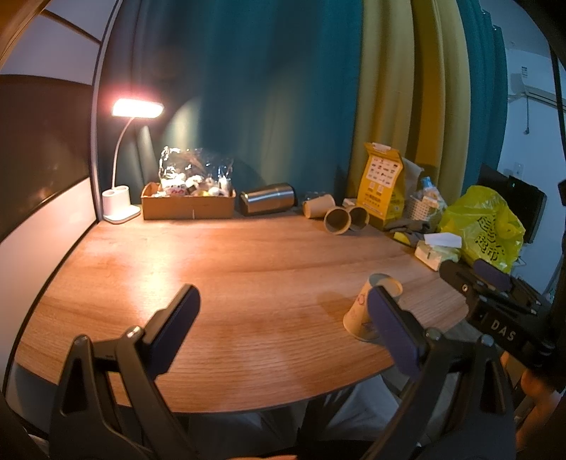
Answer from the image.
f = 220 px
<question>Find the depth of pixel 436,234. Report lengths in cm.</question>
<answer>46.2 cm.</answer>
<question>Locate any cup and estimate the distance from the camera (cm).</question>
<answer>357,316, 27.2 cm</answer>
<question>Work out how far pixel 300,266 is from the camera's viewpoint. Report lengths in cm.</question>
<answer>42.9 cm.</answer>
